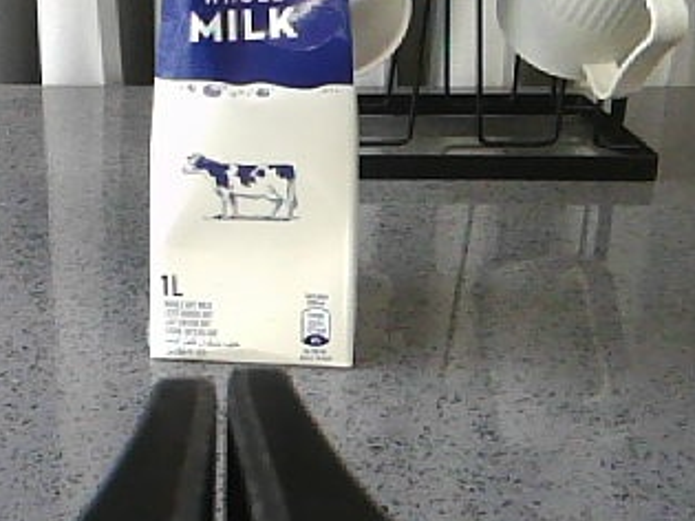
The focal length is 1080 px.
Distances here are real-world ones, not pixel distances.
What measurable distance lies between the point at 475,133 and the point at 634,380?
272 mm

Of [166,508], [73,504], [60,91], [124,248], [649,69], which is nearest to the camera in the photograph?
[166,508]

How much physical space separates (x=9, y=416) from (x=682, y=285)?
0.284 metres

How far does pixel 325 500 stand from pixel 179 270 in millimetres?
301

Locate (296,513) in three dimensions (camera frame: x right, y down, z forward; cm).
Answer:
(-0.4, 1.9, 8.4)

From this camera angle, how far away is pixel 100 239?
505 mm

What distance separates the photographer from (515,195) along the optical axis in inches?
22.62

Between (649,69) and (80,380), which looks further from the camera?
(649,69)

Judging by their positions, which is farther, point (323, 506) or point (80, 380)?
point (80, 380)

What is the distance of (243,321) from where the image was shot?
39.1 centimetres

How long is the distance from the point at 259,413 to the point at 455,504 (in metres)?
0.243

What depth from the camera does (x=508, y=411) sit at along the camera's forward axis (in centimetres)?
38.2

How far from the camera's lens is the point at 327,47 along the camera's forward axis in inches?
13.83

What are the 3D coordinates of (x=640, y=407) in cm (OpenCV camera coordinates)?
(9.9, 4.9, 38.9)

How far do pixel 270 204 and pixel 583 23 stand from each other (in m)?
0.250

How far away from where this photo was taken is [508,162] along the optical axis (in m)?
0.596

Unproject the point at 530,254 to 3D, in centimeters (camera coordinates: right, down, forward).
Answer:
(8.3, -0.3, 50.4)

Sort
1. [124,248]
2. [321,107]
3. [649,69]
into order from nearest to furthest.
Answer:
[321,107]
[124,248]
[649,69]

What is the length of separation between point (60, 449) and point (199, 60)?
0.439 ft

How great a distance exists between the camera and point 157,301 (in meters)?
0.388

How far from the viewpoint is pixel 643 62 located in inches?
21.37

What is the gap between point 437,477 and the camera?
1.138ft
